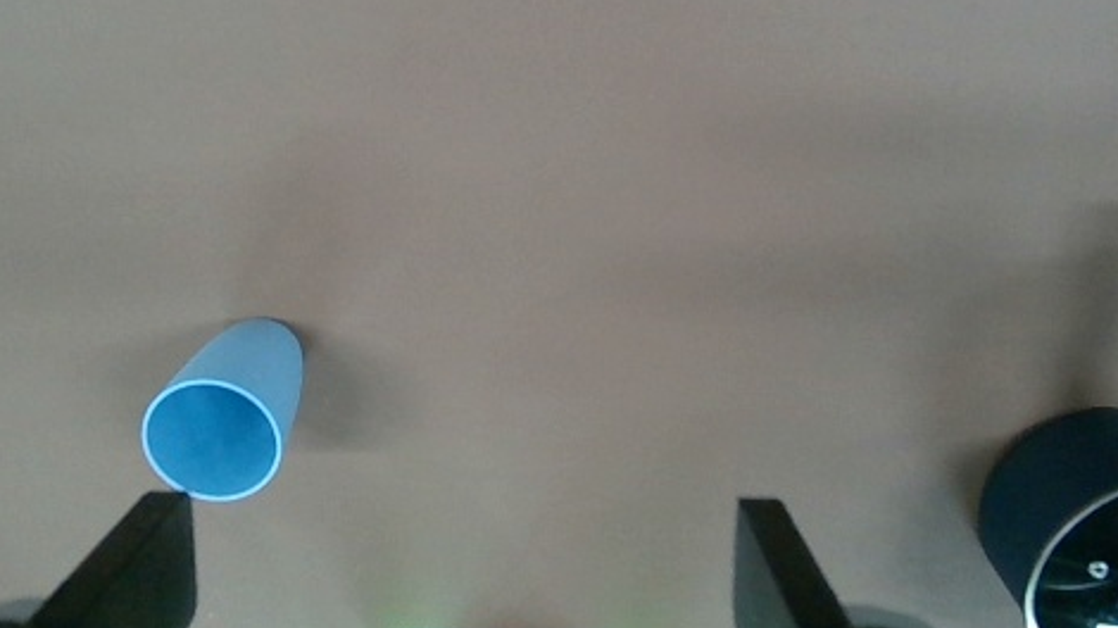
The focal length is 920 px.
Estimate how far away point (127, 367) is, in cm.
61.6
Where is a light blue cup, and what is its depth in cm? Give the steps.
Location: (220, 424)
Opposite edges: (187, 364), (281, 458)
Size in pixels = √((281 - 187)² + (458 - 364)²) = 133 px
Actual size ≈ 7.6 cm
Depth = focal length · actual size / size in pixels = 920 · 7.6 / 133 = 52.6 cm
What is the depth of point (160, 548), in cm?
13.6
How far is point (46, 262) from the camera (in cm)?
59.2
